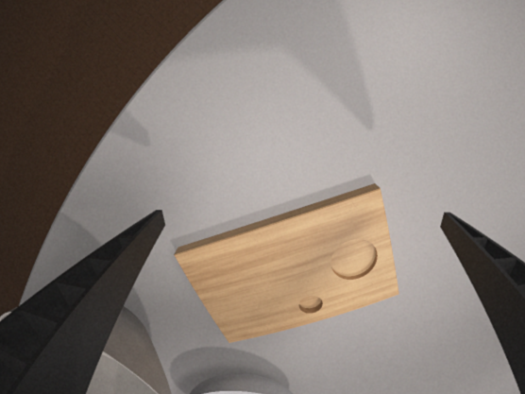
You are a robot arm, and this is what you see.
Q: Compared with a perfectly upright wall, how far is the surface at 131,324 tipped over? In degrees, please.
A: 33
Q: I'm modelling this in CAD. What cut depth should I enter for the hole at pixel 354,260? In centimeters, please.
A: 0.3
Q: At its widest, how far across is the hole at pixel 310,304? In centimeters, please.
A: 1.4
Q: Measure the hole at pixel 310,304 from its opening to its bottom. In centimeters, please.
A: 0.5
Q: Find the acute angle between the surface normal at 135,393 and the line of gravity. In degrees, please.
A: 58
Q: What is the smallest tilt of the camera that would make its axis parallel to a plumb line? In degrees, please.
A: 20
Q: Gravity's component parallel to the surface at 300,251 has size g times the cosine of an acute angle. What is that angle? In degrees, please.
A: 90
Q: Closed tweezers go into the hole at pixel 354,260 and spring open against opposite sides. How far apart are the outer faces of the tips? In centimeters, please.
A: 2.6
